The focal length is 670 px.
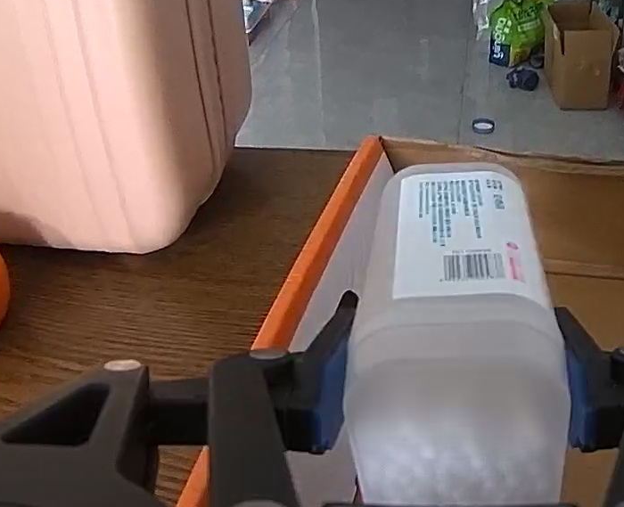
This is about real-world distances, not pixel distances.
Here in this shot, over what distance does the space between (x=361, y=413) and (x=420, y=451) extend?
0.012m

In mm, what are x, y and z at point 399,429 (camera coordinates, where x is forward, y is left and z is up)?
(105, -13, -29)

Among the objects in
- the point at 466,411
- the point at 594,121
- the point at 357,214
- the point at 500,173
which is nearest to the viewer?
the point at 466,411

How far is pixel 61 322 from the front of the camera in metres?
0.332

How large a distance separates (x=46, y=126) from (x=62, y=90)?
2.4 cm

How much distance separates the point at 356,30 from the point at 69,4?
262.3cm

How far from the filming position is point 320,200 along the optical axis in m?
0.393

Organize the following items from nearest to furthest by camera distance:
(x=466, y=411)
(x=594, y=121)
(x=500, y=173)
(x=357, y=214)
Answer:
(x=466, y=411) → (x=500, y=173) → (x=357, y=214) → (x=594, y=121)

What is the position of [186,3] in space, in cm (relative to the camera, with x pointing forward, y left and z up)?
(29.8, 6.3, 11.5)

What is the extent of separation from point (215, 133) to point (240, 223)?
56 mm

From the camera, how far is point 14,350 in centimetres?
31.8

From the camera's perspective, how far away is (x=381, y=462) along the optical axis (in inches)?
4.29

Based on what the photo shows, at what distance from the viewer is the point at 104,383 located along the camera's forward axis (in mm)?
98

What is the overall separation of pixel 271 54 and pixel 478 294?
2.614m

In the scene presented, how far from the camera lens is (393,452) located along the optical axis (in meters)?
0.107

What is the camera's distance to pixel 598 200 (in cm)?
28.8

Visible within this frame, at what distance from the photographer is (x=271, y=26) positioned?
2.831m

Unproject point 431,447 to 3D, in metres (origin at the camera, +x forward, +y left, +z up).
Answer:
(0.104, -0.018, -0.032)

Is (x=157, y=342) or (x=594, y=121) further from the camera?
(x=594, y=121)

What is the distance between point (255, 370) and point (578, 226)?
239 millimetres

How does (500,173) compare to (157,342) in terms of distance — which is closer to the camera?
(500,173)

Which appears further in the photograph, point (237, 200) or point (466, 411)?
point (237, 200)

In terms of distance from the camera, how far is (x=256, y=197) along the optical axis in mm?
401
